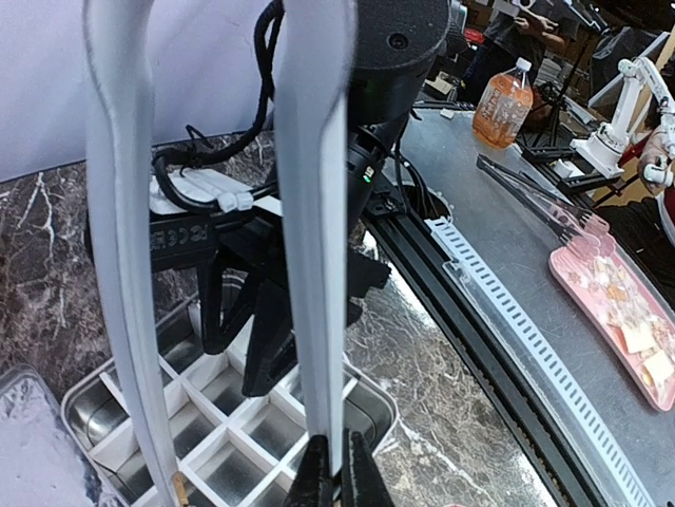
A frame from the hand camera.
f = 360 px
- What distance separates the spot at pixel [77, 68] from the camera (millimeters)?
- That's 387mm.
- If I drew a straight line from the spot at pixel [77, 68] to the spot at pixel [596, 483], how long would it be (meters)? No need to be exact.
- Around 0.84m.
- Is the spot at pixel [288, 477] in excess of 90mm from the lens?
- yes
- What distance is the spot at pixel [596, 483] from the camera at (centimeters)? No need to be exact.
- It's roughly 26cm from the lens.
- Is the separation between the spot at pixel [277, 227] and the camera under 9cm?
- no
